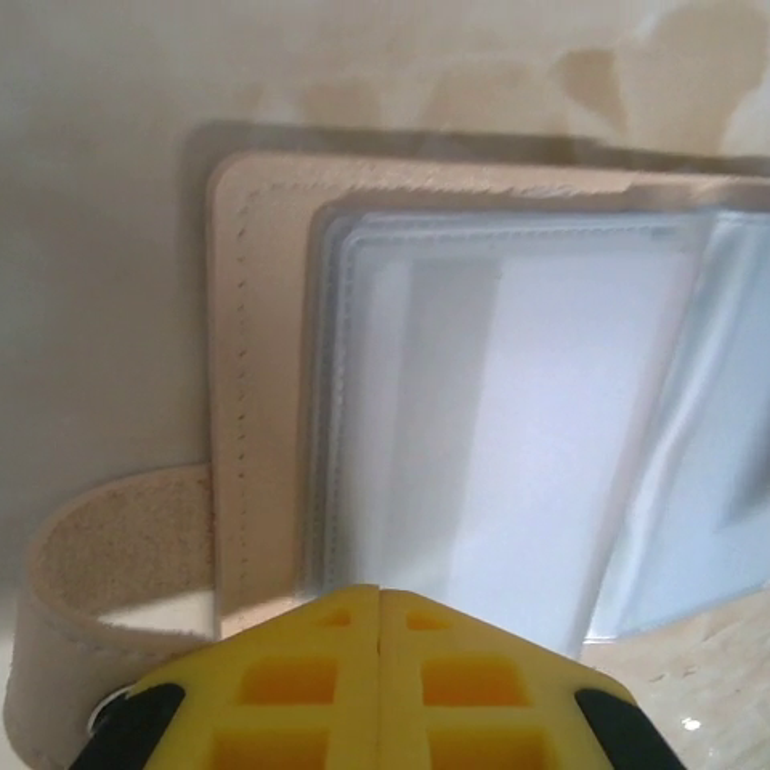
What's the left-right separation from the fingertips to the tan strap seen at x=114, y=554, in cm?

3.5 cm left

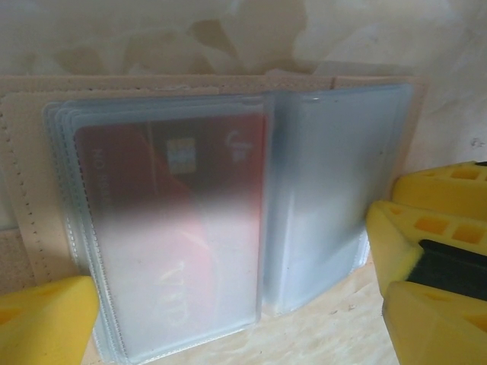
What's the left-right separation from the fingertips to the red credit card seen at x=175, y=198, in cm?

2.0 cm left

